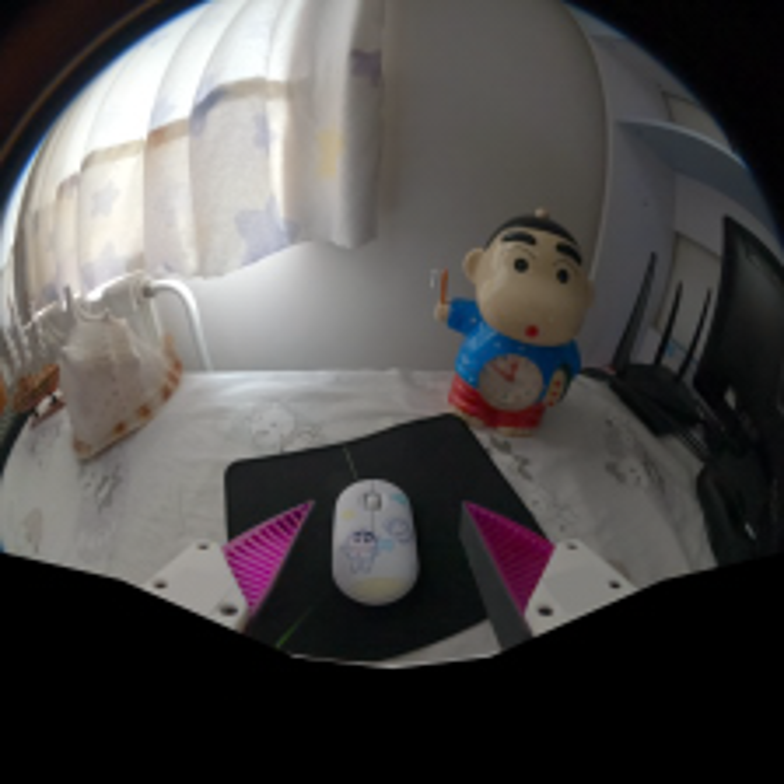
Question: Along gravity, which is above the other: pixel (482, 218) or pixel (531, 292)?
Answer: pixel (482, 218)

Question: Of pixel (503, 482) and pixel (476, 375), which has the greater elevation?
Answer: pixel (476, 375)

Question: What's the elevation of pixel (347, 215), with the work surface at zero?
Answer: approximately 17.8 centimetres

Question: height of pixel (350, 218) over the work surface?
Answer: approximately 17.4 centimetres

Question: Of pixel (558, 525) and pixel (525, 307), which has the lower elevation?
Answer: pixel (558, 525)

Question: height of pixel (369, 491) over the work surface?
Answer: approximately 2.4 centimetres

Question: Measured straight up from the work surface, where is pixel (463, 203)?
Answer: approximately 21.1 centimetres

